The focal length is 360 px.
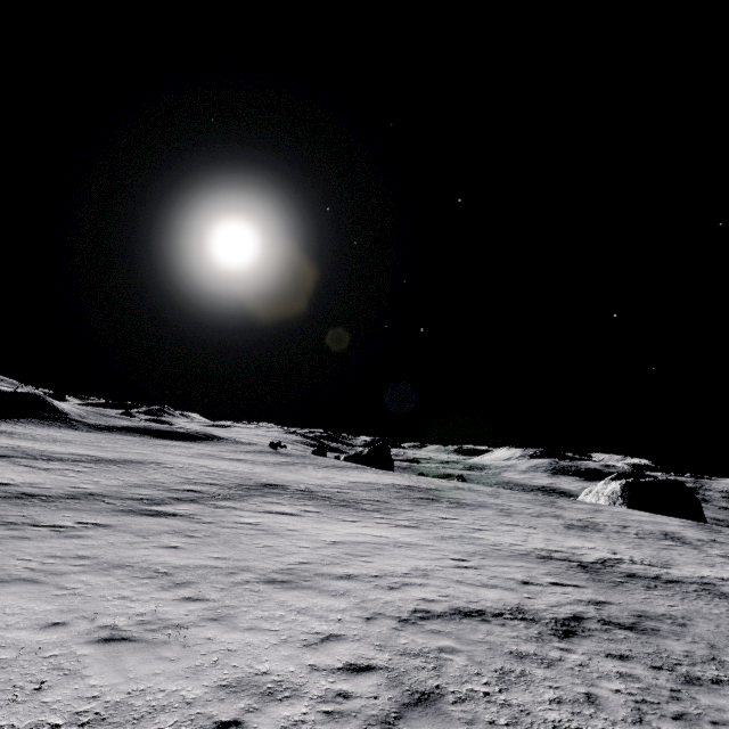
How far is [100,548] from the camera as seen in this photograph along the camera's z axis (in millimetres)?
10633

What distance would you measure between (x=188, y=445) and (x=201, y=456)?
57.9 ft

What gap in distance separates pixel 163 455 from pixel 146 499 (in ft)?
85.3

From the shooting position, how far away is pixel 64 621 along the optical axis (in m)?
6.47

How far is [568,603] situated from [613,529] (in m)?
24.8

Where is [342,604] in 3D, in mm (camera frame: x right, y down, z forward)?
(-526, 5679, 8633)

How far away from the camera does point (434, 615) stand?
8633 mm

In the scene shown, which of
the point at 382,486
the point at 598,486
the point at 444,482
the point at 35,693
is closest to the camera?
the point at 35,693

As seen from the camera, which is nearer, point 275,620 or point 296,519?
point 275,620

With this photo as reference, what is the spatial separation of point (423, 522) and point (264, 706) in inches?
730

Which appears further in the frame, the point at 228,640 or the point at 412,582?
the point at 412,582

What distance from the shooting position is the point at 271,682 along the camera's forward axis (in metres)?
5.41

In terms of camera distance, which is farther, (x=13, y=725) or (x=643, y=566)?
(x=643, y=566)

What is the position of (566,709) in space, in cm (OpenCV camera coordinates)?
(315, 537, 568)

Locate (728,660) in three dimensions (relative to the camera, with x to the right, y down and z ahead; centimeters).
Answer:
(829, 673, 830)

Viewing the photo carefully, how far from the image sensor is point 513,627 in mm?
8562

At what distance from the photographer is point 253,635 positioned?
6738 millimetres

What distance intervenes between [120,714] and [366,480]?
133 feet

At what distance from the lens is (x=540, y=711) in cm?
554

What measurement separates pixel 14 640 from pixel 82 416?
85.9 metres

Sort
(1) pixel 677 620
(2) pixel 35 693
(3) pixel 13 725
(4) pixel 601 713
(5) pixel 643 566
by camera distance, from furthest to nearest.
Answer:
(5) pixel 643 566
(1) pixel 677 620
(4) pixel 601 713
(2) pixel 35 693
(3) pixel 13 725

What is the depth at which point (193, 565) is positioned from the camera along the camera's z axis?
1009 centimetres

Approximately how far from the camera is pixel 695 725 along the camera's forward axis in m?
5.72
